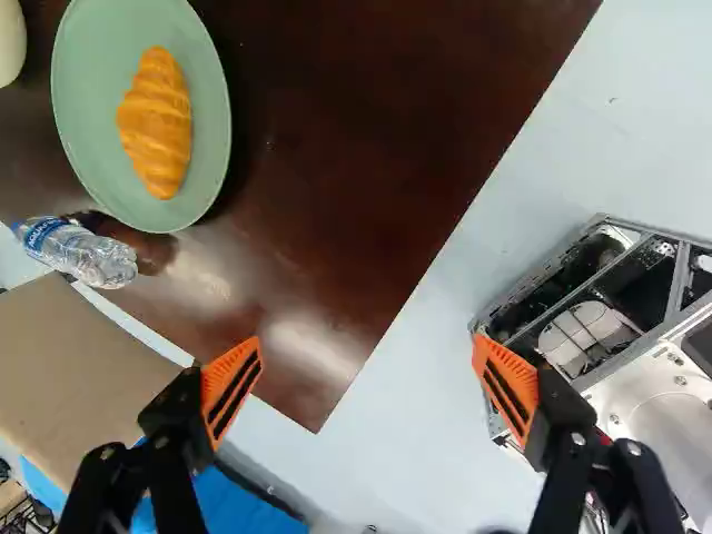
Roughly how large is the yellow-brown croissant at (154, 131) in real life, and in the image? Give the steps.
Physical size ≈ 13.9 cm
Edges: (154, 47), (154, 195)
Size in pixels = 195 − 47 = 148 px
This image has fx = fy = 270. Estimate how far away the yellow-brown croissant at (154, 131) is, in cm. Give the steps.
Distance from the camera = focal length × physical size ÷ size in pixels = 270 × 13.9 ÷ 148 = 25.4 cm
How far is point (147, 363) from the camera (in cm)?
63.1
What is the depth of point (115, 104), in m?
0.292
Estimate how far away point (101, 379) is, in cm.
56.5
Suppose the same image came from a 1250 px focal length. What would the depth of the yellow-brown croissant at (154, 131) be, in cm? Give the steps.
Distance from the camera = focal length × physical size ÷ size in pixels = 1250 × 13.9 ÷ 148 = 117.4 cm
